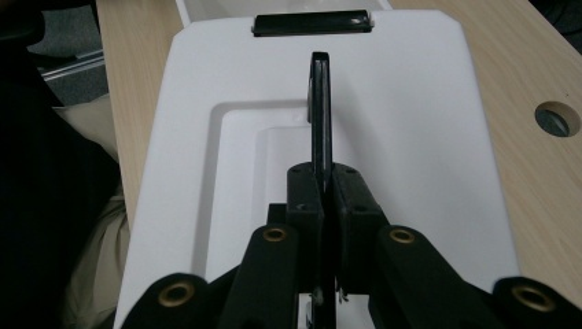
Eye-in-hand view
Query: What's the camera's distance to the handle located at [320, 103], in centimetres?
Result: 9.7 cm
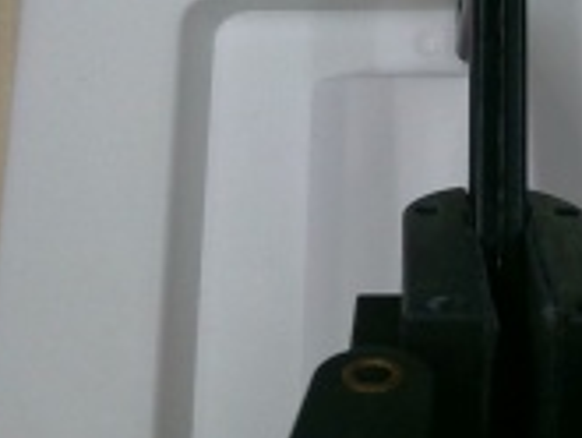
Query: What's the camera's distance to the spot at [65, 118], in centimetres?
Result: 13.6 cm
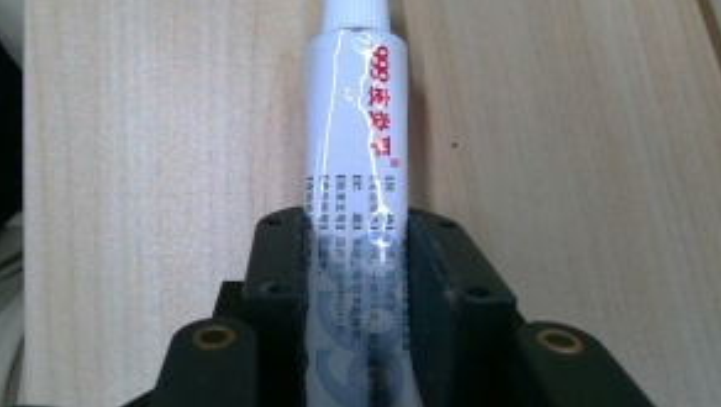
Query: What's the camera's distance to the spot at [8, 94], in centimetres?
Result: 21.7 cm
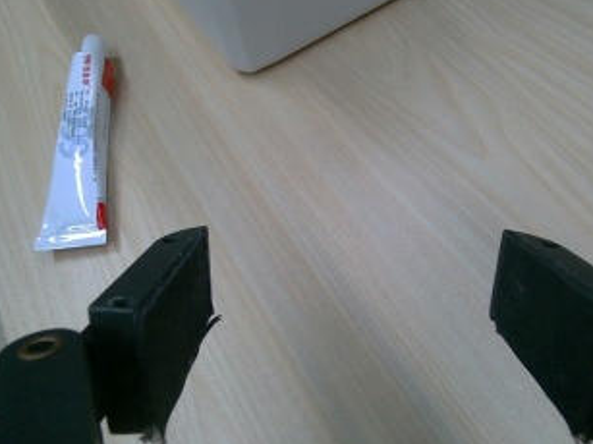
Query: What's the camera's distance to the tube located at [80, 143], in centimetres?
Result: 21.9 cm
